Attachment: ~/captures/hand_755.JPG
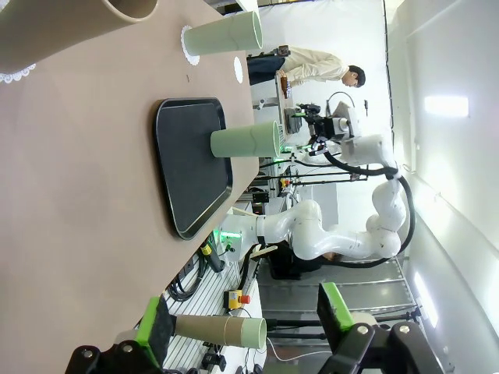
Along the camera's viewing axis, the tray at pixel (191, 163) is 57.2 cm out.
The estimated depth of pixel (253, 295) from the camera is 130.8 cm.
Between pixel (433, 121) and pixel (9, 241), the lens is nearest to pixel (9, 241).
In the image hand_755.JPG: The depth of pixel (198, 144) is 60.9 cm.
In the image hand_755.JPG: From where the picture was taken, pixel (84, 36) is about 15.3 cm away.
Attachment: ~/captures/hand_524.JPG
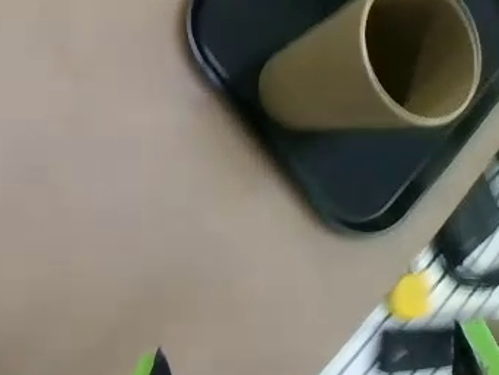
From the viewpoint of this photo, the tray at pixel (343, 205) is 42.9 cm away.
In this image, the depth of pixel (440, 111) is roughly 29.0 cm.
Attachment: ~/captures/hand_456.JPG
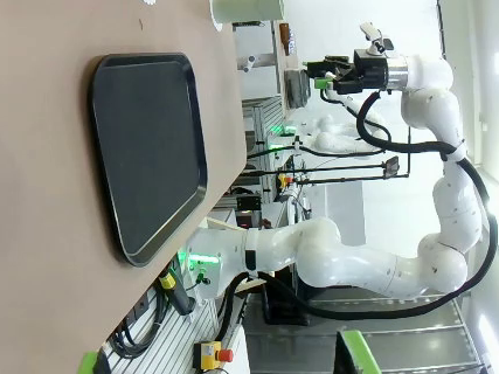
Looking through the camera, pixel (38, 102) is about 34.8 cm away.
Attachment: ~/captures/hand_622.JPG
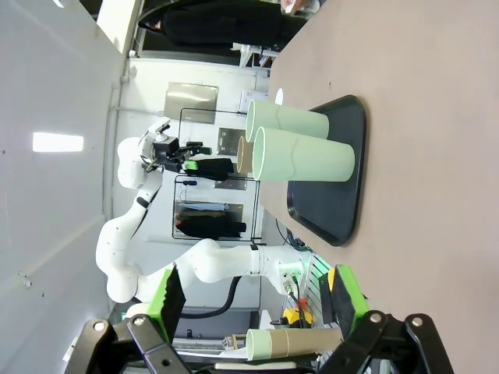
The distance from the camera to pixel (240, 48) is 300.9 cm.
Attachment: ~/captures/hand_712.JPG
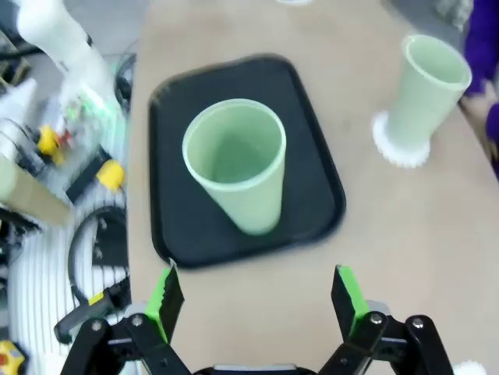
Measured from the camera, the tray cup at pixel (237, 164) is 32.4 cm away.
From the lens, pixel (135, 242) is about 37.6 cm away.
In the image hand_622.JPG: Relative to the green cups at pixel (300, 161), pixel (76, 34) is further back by 180.3 cm.
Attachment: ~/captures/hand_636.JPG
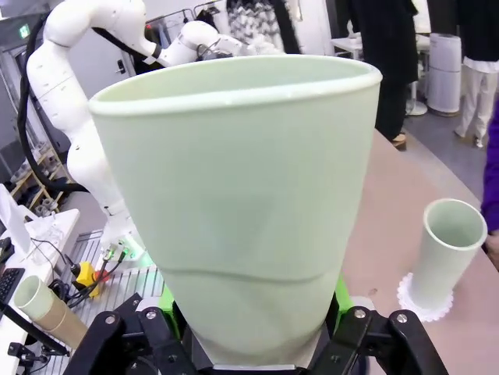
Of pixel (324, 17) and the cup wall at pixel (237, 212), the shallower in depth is the cup wall at pixel (237, 212).
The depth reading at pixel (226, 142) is 5.0 cm.
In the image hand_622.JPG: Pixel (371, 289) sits 36.9 cm from the camera.
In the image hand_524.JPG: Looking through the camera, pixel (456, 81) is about 29.7 cm away.
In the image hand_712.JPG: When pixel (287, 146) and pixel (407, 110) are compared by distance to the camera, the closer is pixel (407, 110).
